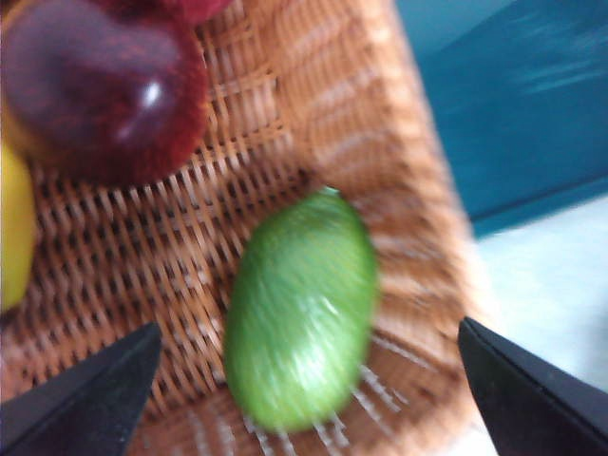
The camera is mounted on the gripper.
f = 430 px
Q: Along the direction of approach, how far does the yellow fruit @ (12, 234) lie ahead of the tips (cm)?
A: approximately 2.7 centimetres
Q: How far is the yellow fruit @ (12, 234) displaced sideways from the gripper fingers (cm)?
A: left by 9.8 centimetres
